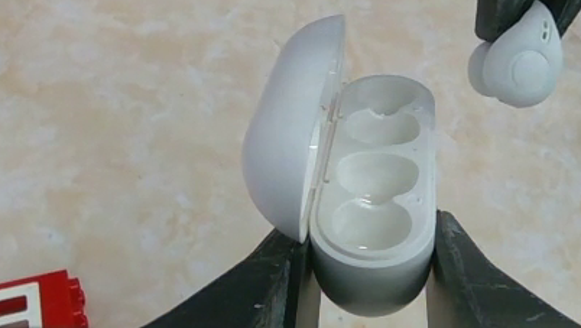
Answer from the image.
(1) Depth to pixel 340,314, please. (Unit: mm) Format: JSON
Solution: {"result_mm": 394}
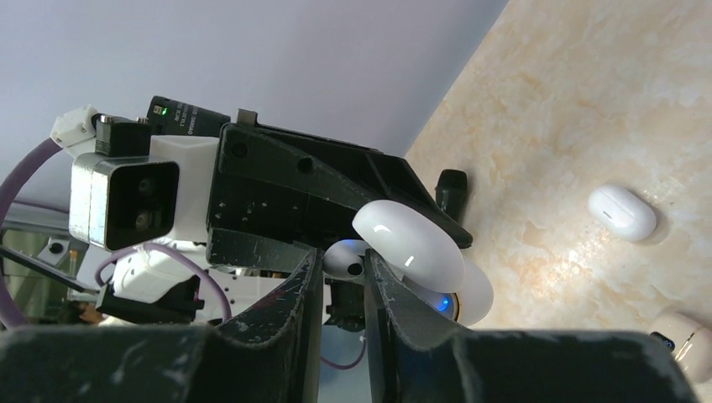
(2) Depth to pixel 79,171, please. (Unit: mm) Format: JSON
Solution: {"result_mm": 156}
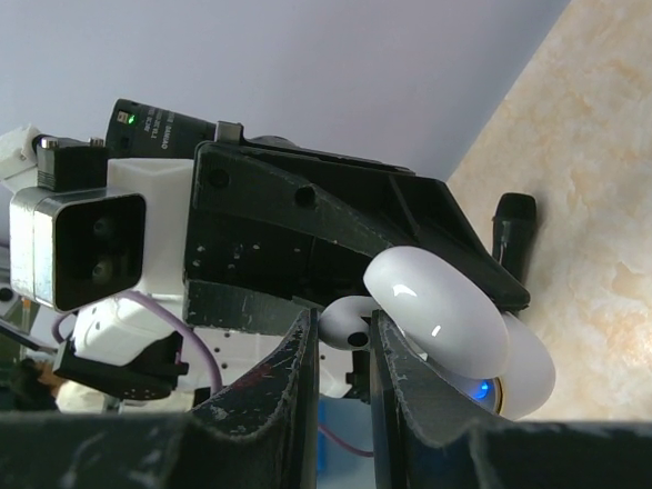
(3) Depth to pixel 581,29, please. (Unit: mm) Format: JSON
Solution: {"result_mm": 539}
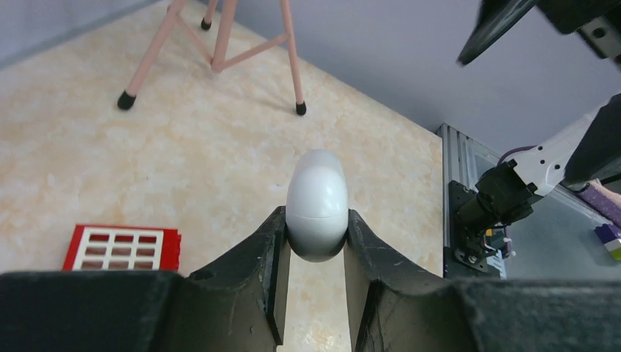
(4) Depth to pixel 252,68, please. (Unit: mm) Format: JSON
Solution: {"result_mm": 646}
